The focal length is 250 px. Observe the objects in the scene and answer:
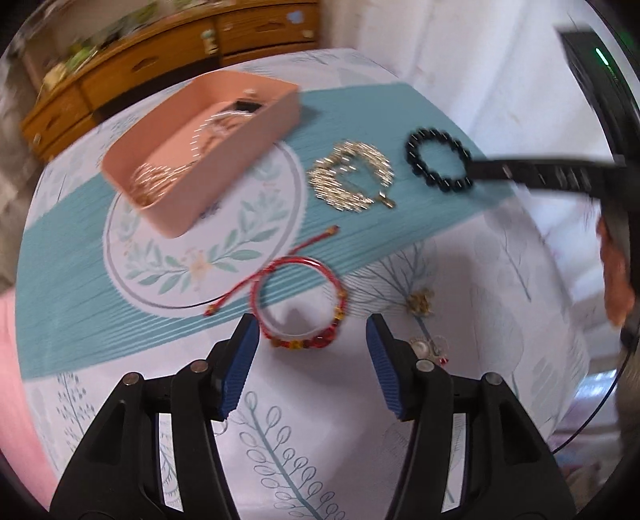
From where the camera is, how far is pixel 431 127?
0.821ft

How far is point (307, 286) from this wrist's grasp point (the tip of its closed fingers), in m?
0.04

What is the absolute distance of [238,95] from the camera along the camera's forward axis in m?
0.24

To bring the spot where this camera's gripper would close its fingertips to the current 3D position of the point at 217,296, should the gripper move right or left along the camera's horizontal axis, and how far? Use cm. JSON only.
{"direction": "left", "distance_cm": 6.7}

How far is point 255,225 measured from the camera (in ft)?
0.60

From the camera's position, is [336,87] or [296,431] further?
[336,87]

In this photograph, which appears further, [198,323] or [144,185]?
[144,185]

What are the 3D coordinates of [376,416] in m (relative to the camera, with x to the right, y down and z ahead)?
(0.041, 0.108, 0.130)

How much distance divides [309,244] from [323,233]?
1.4 cm

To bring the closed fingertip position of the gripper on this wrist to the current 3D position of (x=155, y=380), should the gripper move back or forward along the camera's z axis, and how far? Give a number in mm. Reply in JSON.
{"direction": "back", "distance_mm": 62}

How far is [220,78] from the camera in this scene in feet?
0.73

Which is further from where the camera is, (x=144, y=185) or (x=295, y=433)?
(x=144, y=185)

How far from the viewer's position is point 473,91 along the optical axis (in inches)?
11.98

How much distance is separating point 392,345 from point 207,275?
135 mm

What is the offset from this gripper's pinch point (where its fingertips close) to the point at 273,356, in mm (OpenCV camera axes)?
(-26, 33, 15)

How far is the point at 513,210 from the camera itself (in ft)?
0.67

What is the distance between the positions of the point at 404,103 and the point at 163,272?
1.108 ft

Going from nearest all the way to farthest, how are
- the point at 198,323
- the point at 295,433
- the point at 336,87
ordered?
the point at 295,433 < the point at 198,323 < the point at 336,87

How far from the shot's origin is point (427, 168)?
20.3 cm

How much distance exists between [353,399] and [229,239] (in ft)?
0.47

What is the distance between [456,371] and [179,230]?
0.24 metres

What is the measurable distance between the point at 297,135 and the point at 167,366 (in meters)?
0.23

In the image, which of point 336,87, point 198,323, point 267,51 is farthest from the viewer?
point 267,51

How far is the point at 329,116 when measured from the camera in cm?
24.5

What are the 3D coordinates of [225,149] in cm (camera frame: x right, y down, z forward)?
(-6.8, -7.8, 16.9)

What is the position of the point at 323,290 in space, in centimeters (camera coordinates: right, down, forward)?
(0.7, 2.6, 16.5)

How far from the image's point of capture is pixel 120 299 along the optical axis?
0.15 metres
